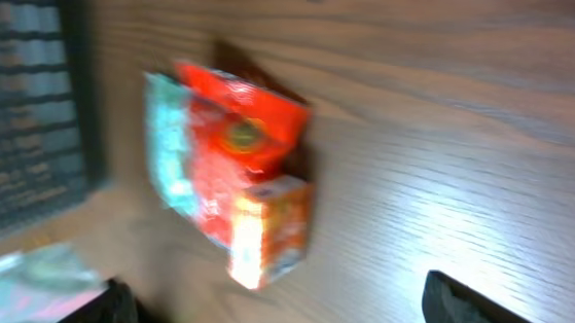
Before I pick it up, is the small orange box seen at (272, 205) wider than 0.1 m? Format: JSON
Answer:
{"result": false}
